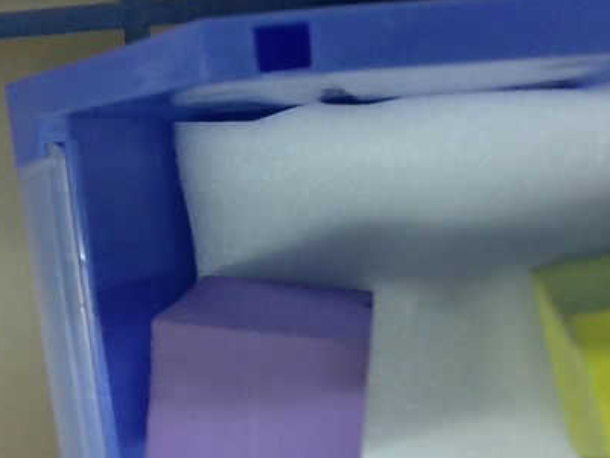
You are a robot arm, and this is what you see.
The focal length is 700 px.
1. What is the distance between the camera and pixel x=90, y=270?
Depth: 210 millimeters.
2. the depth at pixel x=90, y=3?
It's 262 millimeters away.
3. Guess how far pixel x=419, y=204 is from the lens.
Looks like 239 millimeters.
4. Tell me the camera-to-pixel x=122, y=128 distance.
About 222 millimeters from the camera.
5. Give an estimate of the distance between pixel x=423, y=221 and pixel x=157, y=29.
I'd say 120 millimeters.
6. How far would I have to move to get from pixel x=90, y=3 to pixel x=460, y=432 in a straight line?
The distance is about 206 millimeters.
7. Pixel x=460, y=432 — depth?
Roughly 249 millimeters from the viewpoint.
